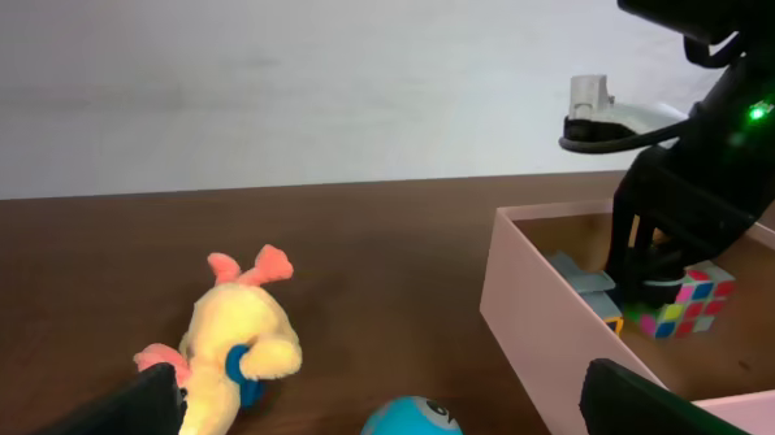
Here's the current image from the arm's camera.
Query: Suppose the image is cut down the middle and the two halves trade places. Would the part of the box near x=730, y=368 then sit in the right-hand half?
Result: No.
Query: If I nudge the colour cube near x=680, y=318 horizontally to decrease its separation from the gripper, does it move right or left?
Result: Left.
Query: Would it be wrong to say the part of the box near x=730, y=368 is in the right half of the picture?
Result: No.
